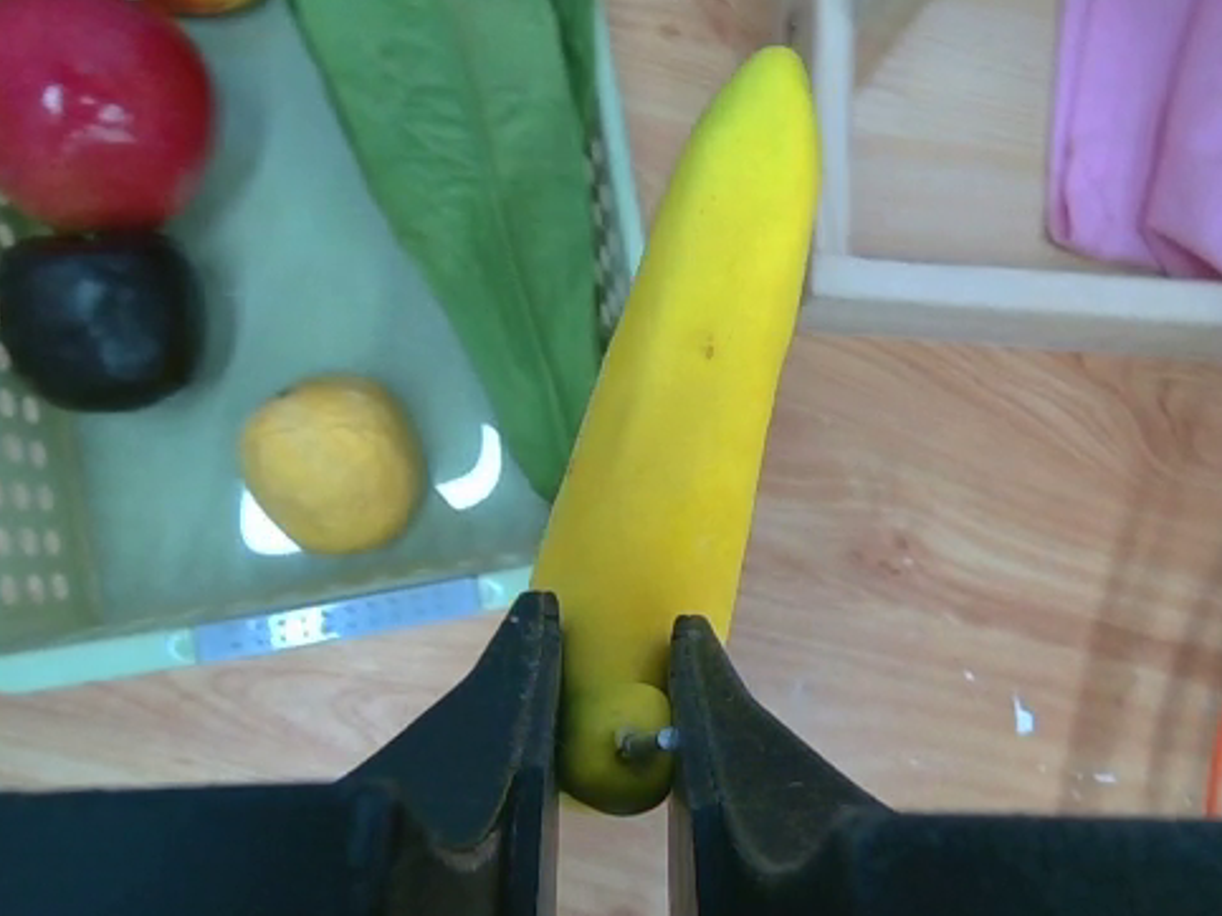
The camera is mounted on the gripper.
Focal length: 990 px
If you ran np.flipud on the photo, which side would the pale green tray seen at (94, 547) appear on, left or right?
left
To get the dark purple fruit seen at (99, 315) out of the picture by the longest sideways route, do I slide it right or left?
right
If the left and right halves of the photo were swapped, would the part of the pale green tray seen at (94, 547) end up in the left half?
no
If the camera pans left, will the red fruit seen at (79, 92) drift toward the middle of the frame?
yes
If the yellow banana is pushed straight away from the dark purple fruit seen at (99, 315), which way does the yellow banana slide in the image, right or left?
right
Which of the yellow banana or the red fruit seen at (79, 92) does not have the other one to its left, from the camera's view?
the red fruit
